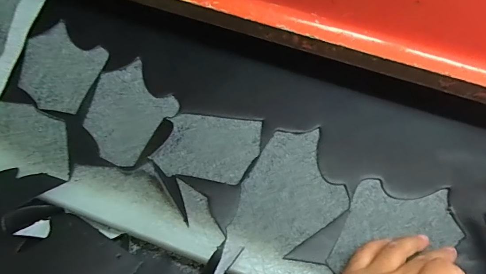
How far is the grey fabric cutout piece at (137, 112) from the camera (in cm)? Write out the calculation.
Edges: (140, 60), (84, 128)
True span ≈ 10.0 cm
Span in the image = √((140 - 84)² + (128 - 60)²) = 88 px
Focal length ≈ 350 px
Depth = focal length · true span / span in the image = 350 · 10.0 / 88 = 39.8 cm
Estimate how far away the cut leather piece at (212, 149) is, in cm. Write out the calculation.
Edges: (162, 144), (258, 154)
True span ≈ 10.5 cm
Span in the image = √((258 - 162)² + (154 - 144)²) = 97 px
Depth = focal length · true span / span in the image = 350 · 10.5 / 97 = 37.9 cm
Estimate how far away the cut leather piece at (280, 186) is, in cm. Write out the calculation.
Edges: (281, 131), (281, 259)
True span ≈ 13.0 cm
Span in the image = 259 - 131 = 128 px
Depth = focal length · true span / span in the image = 350 · 13.0 / 128 = 35.5 cm
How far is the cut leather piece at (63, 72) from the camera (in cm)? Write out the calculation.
Edges: (63, 21), (22, 90)
True span ≈ 9.6 cm
Span in the image = √((63 - 22)² + (90 - 21)²) = 80 px
Depth = focal length · true span / span in the image = 350 · 9.6 / 80 = 42.0 cm
